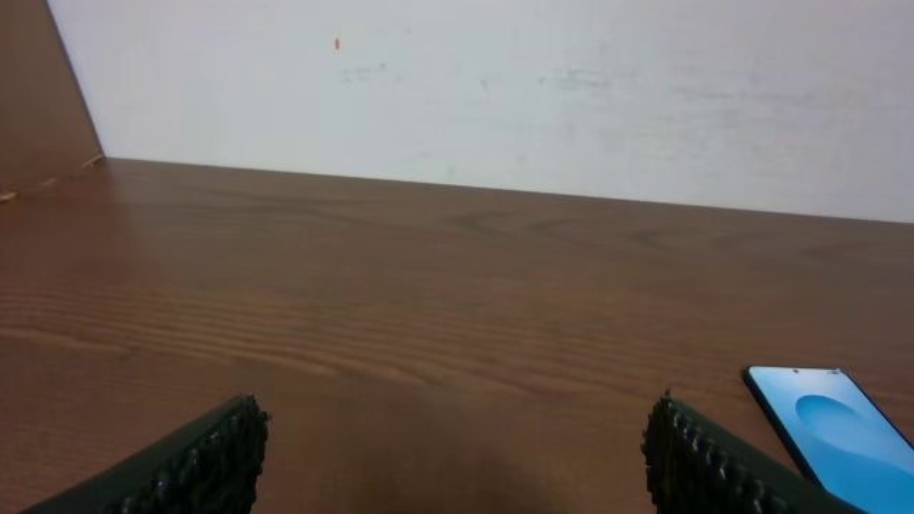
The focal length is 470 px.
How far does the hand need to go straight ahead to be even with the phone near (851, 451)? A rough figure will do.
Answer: Roughly 13 centimetres.
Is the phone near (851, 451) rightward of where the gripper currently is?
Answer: Yes.
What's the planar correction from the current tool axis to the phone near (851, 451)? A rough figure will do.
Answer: Right 24 centimetres, down 16 centimetres.
